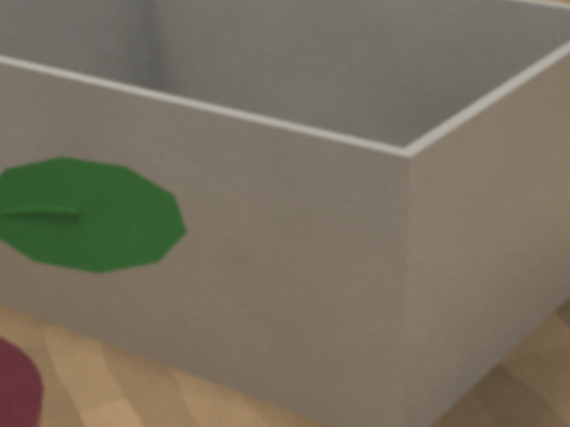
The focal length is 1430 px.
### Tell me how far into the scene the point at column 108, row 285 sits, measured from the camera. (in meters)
0.848 m.

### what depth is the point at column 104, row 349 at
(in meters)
0.863 m.

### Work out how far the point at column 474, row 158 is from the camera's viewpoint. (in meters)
0.751 m.

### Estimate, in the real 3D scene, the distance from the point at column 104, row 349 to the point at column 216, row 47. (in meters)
0.295 m.

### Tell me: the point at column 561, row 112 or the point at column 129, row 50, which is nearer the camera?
The point at column 561, row 112.

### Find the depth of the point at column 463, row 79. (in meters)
0.956 m.

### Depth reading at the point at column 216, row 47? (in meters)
1.066 m.

